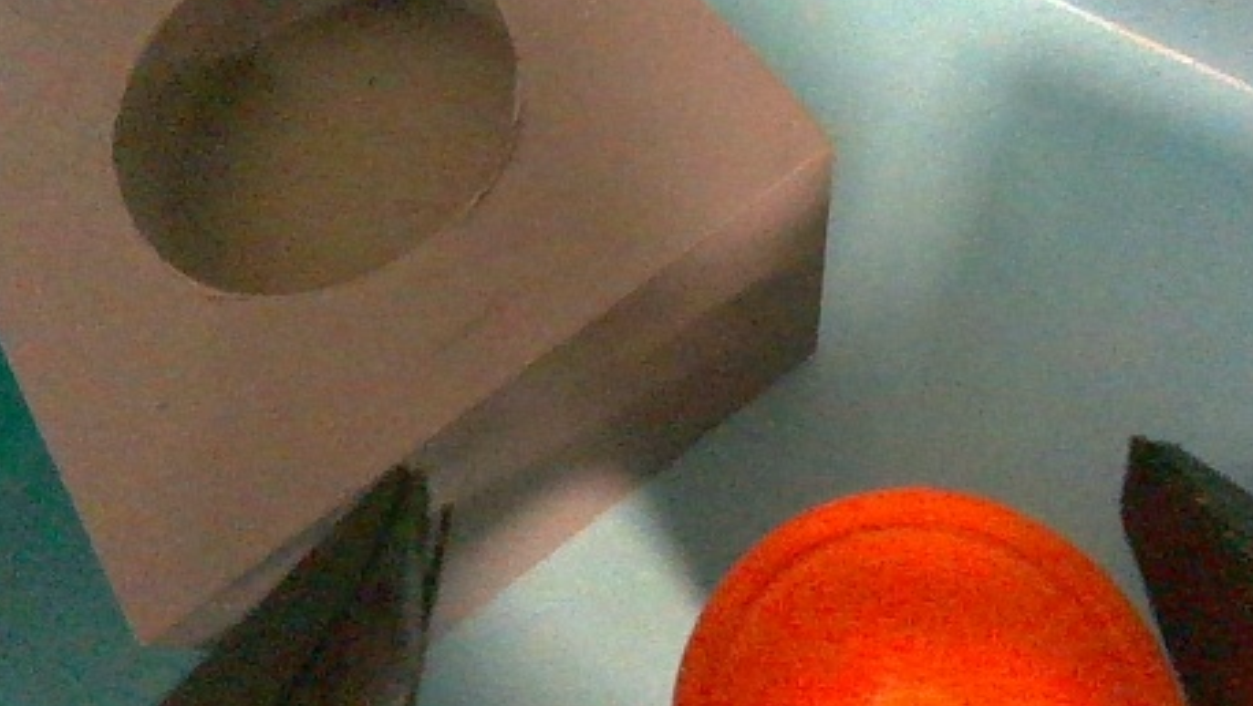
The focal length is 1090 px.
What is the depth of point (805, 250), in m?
0.15
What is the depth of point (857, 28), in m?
0.22
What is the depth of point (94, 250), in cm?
12.2
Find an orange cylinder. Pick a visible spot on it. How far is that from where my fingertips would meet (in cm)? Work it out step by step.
Where the fingertips would meet: pixel (727, 476), depth ≈ 10.0 cm
Orange cylinder: pixel (923, 685), depth ≈ 9.0 cm
Ahead = object depth - fingertip depth = 9.0 - 10.0 = -1.0 cm
Right of the fingertips ≈ 1.6 cm
Down from the fingertips ≈ 1.5 cm
Distance = √(ahead² + right² + down²) = √((-1.0)² + 1.6² + 1.5²) = 2.4 cm
